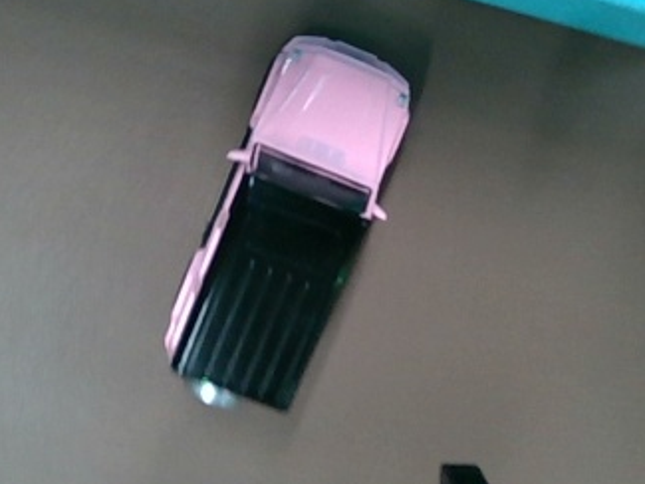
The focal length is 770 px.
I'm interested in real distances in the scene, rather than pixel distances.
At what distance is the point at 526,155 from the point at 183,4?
142 millimetres

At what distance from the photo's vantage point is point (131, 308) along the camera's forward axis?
29.7 centimetres

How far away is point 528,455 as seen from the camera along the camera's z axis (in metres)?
0.33

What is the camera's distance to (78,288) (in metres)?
0.29

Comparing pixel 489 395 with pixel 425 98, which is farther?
pixel 489 395

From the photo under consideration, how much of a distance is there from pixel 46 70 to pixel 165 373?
4.95 inches

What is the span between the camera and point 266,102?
10.37 inches

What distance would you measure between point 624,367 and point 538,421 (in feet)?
0.13

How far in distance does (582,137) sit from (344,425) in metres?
0.15

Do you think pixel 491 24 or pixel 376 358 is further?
pixel 376 358

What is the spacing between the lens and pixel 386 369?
31.2cm

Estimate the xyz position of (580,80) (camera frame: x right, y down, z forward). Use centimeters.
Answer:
(9.8, -6.2, 29.6)

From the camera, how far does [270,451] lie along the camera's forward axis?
12.38 inches

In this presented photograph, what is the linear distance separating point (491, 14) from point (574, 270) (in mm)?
105

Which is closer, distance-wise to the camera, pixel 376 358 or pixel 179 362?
pixel 179 362

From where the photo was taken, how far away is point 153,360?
11.90 inches

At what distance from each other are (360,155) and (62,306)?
13.0cm

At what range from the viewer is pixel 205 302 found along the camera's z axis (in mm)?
272

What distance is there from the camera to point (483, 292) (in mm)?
309

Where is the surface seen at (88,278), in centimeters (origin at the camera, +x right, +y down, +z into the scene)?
(-9.1, 1.4, 29.3)

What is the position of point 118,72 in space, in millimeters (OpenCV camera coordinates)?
(-76, -63, 279)
